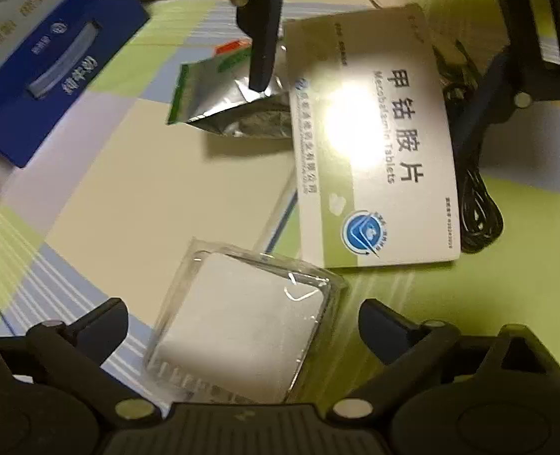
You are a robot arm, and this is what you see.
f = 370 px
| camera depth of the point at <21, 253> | 9.8 in |
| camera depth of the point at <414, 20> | 5.8 in |
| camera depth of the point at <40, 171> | 11.4 in |
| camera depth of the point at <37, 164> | 11.7 in |
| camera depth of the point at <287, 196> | 8.2 in |
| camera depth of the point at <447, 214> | 5.8 in |
